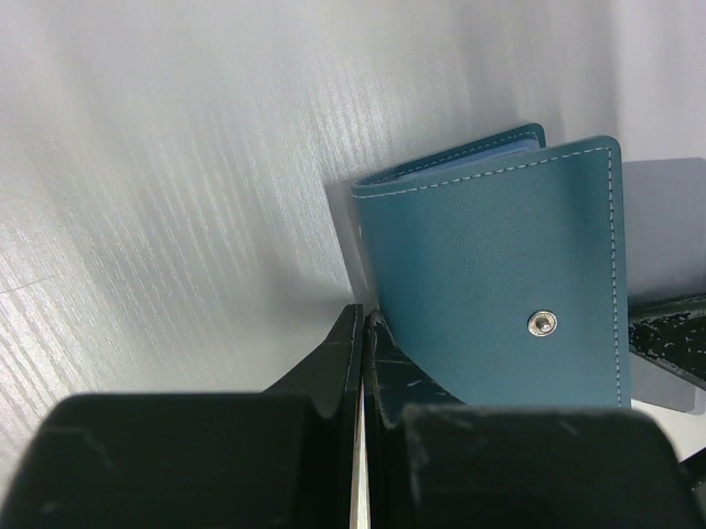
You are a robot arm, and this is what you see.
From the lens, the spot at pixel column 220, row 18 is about 0.12 metres away.
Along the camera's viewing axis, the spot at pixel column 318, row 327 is 0.15 metres out.
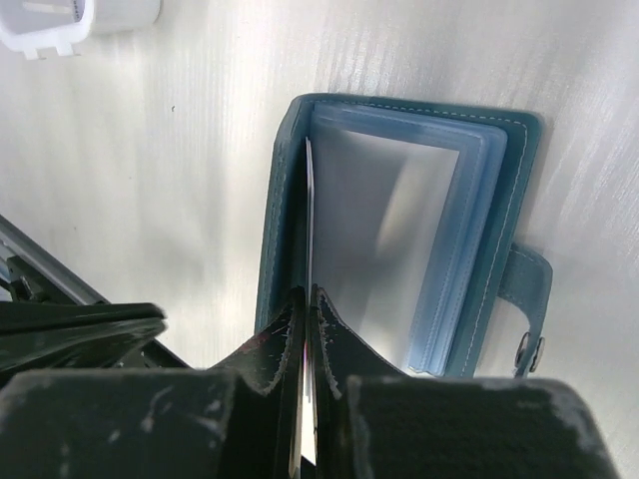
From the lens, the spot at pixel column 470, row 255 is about 0.13 metres away.
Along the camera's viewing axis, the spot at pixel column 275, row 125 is 0.17 metres out.
